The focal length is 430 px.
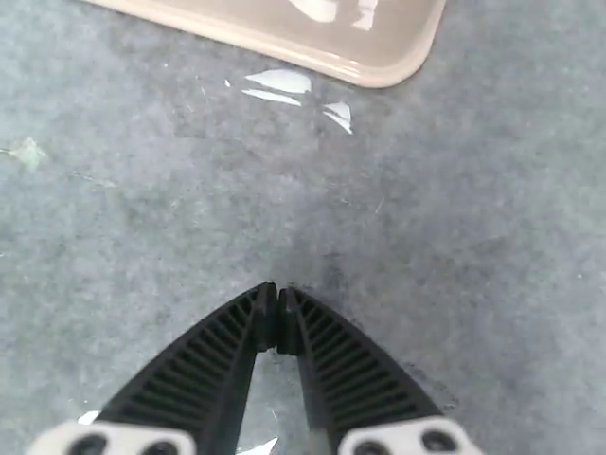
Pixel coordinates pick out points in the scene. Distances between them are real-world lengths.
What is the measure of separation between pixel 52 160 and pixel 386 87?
11.9 centimetres

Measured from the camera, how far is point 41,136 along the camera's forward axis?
0.493ft

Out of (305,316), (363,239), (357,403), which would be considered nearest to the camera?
(357,403)

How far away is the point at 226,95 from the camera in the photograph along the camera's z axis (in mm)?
150

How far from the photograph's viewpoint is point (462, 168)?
0.470ft

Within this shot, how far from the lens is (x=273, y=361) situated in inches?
5.46

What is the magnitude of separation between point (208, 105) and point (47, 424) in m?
0.118

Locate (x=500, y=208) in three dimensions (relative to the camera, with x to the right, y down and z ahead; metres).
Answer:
(0.062, -0.007, 0.141)

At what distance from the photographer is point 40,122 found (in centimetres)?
15.1

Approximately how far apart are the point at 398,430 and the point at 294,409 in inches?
2.72

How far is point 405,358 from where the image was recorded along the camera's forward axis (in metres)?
0.137

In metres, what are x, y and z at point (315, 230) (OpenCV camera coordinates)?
(0.001, 0.001, 0.143)

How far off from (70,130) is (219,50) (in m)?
0.059

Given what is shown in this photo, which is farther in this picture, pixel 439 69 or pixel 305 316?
pixel 439 69

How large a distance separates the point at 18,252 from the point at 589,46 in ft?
0.682

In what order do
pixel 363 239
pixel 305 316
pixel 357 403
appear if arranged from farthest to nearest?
1. pixel 363 239
2. pixel 305 316
3. pixel 357 403

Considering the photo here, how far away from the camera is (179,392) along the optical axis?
0.086 meters

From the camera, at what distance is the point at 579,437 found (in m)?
0.132

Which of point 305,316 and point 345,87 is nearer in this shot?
point 305,316

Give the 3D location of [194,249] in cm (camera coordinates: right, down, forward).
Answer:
(-4.0, 0.7, 14.4)

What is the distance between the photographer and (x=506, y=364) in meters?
0.135

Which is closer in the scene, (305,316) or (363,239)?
(305,316)

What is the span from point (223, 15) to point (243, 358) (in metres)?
0.112
